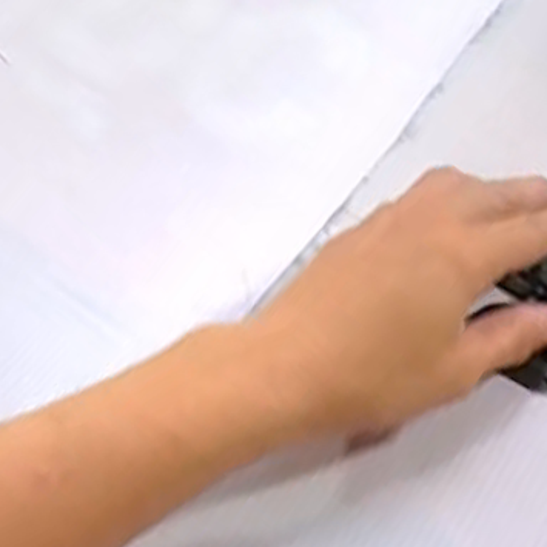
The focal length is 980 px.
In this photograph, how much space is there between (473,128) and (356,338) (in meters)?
0.181

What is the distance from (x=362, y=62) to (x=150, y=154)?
117mm

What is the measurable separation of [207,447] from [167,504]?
2.3 cm

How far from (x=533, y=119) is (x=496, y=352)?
156 mm

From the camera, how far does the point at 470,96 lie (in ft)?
1.520

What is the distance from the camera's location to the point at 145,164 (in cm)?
44.6

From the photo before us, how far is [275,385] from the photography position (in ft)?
0.970

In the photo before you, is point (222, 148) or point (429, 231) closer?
point (429, 231)

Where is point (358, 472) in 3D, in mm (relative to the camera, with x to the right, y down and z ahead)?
(30, 70, 342)

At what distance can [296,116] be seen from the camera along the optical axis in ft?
1.509

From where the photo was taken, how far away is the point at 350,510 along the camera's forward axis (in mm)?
333

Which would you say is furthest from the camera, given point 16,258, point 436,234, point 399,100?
point 399,100

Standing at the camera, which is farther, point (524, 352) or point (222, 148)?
point (222, 148)

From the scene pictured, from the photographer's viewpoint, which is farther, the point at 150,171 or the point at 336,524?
the point at 150,171

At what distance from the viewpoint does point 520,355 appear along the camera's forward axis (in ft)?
1.124

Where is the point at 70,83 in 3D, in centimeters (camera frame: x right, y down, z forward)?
(-9.9, -9.2, 48.4)

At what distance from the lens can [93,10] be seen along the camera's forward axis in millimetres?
515

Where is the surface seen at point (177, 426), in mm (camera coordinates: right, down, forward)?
(-28, 45, 286)

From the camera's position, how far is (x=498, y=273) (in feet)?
1.083

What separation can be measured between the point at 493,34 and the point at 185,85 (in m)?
0.155

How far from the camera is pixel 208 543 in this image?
32.6cm

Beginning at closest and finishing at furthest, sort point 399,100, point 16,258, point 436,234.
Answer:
point 436,234
point 16,258
point 399,100

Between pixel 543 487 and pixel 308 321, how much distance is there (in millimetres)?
106
